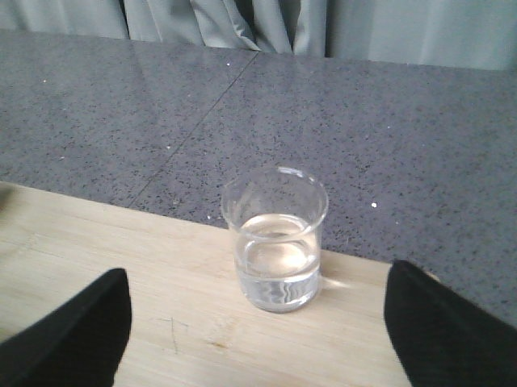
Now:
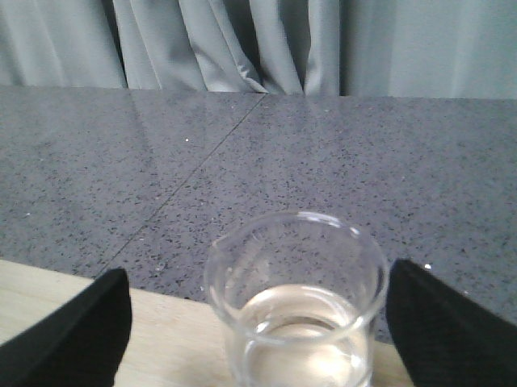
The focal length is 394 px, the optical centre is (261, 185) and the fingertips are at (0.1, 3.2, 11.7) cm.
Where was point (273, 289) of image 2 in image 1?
[262, 215]
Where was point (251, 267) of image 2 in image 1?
[248, 202]
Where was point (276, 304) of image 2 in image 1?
[263, 225]
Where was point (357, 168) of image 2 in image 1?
[332, 127]
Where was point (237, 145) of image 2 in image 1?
[233, 102]
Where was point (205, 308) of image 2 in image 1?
[214, 229]
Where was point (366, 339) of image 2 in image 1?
[314, 241]
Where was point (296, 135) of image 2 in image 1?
[283, 94]
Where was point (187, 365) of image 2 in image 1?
[203, 263]
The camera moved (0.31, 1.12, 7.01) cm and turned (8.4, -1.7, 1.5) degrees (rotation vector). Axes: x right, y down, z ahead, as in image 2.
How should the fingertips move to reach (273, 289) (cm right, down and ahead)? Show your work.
Same point in image 1: (262, 215)
Lens distortion: small, but there's too little parallax to triangulate reliably
Estimated depth ≈ 15.0 cm
Right of the camera = (x - centre x) · depth / focal length = (273 - 261) · 15.0 / 394 = 0.5 cm
Down from the camera = (y - centre y) · depth / focal length = (289 - 185) · 15.0 / 394 = 4.0 cm
From the fingertips = (right, down, depth) - fingertips = (0.5, 4.0, 15.0) - (0.1, 3.2, 11.7) = (0.4, 0.8, 3.3) cm
Between the fingers? no
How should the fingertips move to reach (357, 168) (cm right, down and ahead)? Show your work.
Same point in image 1: (332, 127)
Lens distortion: small
With the camera's turn undone = (332, 127) rotated by (-8.4, 1.7, -1.5) degrees = (343, 183)
Disparity in y = 183 - 168 = 15 px
Pixels from centre = 183 - 185 = -2 px
Depth = (focal length · move down - pixels from centre · move ahead) / disparity = (394 · 1.12 - (-2) · 7.01) / 15 = (441.28 - (-14.02)) / 15 = 455.3 / 15 = 30.4 cm
Right of the camera = (x - centre x) · depth / focal length = (357 - 261) · 30.4 / 394 = 7.4 cm
Down from the camera = (y - centre y) · depth / focal length = (168 - 185) · 30.4 / 394 = -1.3 cm
From the fingertips = (right, down, depth) - fingertips = (7.4, -1.3, 30.4) - (0.1, 3.2, 11.7) = (7.3, -4.5, 18.7) cm
Between the fingers? no
